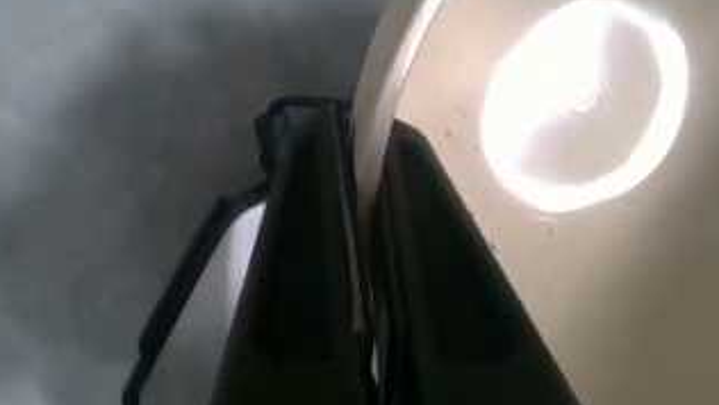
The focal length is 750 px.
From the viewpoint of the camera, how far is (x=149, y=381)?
0.484m

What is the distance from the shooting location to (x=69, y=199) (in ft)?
2.161

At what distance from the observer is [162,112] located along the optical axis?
26.02 inches

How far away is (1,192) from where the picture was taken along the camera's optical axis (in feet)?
2.105

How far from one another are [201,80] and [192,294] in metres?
0.259

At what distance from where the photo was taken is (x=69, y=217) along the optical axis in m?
0.663

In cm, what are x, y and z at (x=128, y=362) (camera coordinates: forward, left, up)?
(71.6, 22.6, -15.6)

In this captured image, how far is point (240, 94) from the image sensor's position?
2.210 ft

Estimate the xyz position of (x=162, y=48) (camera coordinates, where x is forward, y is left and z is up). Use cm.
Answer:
(64.8, 17.6, 13.8)

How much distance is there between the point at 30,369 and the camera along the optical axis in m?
0.693

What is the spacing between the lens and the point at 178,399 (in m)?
0.481

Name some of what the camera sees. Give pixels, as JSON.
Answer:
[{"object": "bowl", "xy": [715, 144]}]

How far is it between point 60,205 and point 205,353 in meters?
0.270
